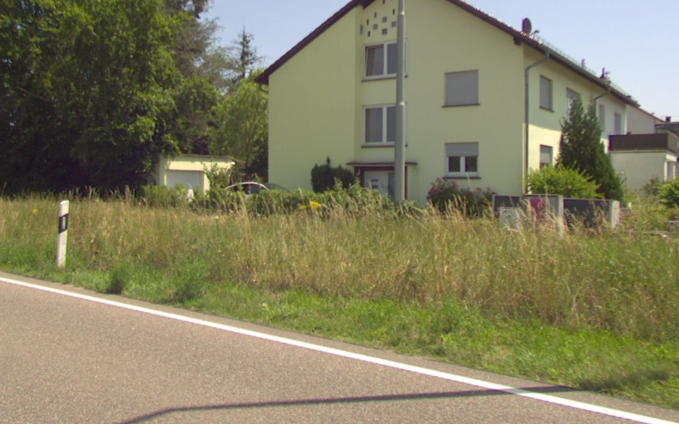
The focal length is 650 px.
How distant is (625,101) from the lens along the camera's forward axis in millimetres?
40527

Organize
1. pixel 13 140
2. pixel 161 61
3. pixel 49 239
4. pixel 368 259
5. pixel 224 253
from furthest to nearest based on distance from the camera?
pixel 13 140, pixel 161 61, pixel 49 239, pixel 224 253, pixel 368 259

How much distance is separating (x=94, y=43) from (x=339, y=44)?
10.4 m

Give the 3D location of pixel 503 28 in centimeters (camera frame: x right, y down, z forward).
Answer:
(584, -646, 2408)

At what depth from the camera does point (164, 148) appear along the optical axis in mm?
28479

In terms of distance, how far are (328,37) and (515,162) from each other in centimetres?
934

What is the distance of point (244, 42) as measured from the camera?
7372 cm

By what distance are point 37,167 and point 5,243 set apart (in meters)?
23.0

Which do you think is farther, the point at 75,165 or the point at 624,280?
the point at 75,165

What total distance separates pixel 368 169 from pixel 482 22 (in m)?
7.24

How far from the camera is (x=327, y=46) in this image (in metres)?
28.0

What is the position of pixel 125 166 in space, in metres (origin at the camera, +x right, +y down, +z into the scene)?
(-9.61, -1.95, 27.99)

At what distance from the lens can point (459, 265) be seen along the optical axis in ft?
25.1

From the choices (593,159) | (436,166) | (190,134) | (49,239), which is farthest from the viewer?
(190,134)

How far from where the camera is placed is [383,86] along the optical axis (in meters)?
27.4

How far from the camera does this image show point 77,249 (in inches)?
417

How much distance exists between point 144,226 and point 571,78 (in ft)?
83.6

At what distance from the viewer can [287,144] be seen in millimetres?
29210

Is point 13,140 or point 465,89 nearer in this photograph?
point 465,89

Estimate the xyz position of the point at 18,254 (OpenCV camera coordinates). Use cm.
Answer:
(-515, 69, 985)

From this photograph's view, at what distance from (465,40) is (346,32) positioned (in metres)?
4.97

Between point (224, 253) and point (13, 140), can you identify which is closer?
point (224, 253)

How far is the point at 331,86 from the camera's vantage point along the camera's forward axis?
2796cm
